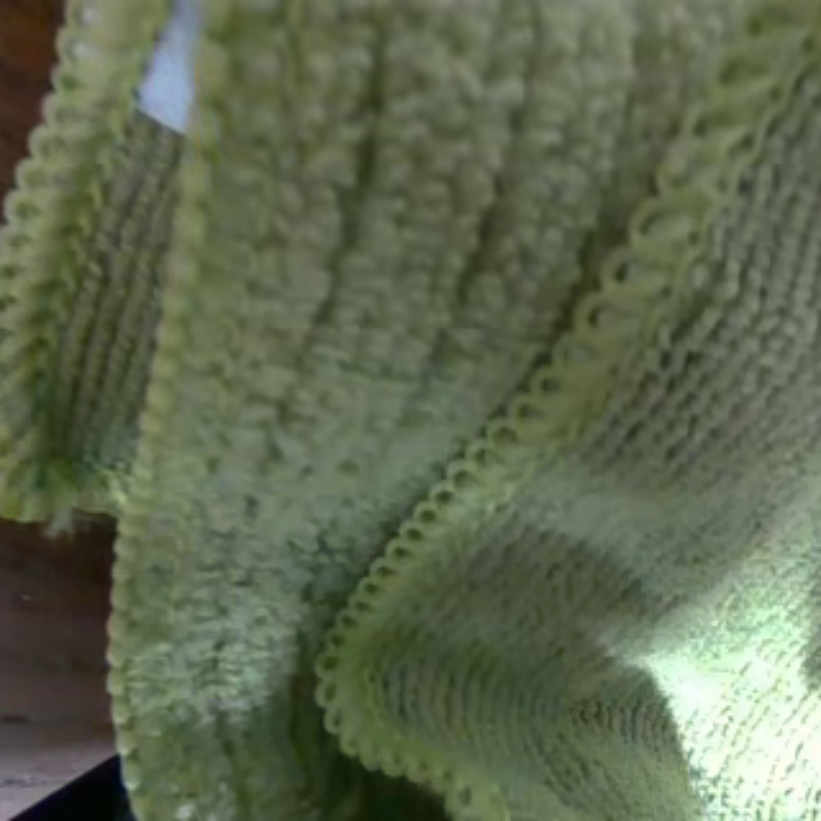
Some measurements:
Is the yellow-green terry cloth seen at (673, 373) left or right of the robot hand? right
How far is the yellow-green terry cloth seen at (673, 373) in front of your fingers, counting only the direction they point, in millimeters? 6
